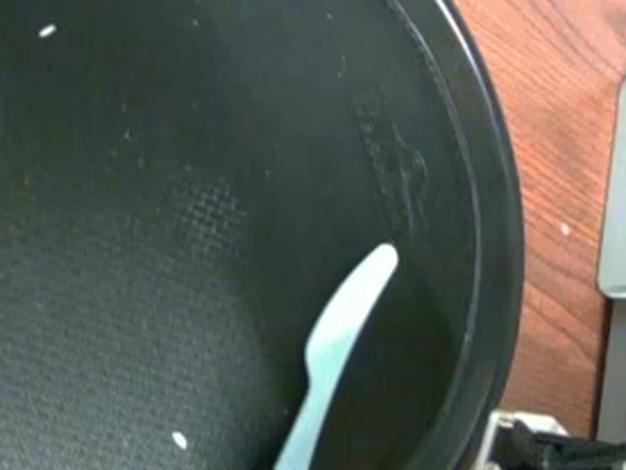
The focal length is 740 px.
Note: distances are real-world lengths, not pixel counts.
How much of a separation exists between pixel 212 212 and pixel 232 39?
0.081 metres

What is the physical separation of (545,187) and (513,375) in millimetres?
121

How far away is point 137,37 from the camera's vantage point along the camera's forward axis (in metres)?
0.320

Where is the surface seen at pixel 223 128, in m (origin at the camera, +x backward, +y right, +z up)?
(-0.338, -0.041, 0.048)

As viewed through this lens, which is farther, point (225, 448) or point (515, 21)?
point (515, 21)

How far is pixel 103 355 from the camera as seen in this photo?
29.3cm

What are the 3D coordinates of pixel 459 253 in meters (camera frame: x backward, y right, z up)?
(-0.409, 0.081, -0.011)

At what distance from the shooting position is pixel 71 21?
305mm

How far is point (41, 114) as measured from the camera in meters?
0.293

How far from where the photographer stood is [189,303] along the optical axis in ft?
1.041

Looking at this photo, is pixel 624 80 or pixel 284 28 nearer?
pixel 284 28

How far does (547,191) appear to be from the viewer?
0.467 m

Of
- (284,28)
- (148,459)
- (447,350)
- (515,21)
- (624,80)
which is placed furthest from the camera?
(624,80)

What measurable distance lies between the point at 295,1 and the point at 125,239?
14.7cm

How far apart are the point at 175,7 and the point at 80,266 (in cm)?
12.3

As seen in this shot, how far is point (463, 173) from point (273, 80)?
0.416ft

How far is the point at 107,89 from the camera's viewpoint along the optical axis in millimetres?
310

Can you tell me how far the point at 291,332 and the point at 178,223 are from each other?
0.242 feet

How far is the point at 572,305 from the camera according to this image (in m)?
0.466

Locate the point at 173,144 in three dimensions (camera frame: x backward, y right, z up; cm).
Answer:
(-32.3, -6.1, 3.9)

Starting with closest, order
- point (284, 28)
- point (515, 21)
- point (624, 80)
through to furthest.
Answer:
1. point (284, 28)
2. point (515, 21)
3. point (624, 80)

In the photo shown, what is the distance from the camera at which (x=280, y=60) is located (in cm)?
35.9

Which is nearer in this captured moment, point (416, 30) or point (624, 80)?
point (416, 30)
